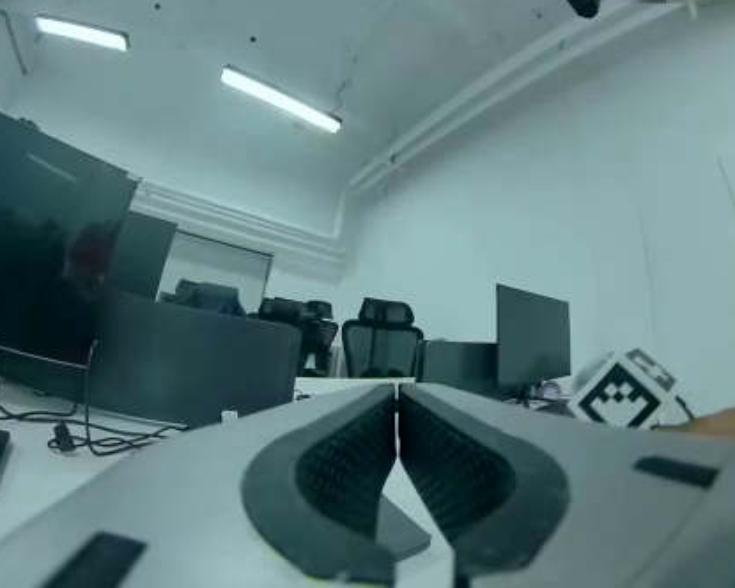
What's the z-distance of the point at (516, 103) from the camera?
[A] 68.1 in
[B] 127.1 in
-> [A] 68.1 in
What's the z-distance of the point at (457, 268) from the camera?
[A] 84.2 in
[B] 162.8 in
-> [A] 84.2 in
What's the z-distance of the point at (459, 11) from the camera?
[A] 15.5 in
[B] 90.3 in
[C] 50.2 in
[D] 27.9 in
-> [C] 50.2 in
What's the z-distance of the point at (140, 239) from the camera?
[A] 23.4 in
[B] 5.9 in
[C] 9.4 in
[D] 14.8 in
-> [A] 23.4 in
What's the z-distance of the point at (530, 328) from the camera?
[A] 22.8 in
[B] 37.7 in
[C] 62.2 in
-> [B] 37.7 in
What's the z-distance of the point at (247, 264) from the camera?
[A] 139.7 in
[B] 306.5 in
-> [A] 139.7 in
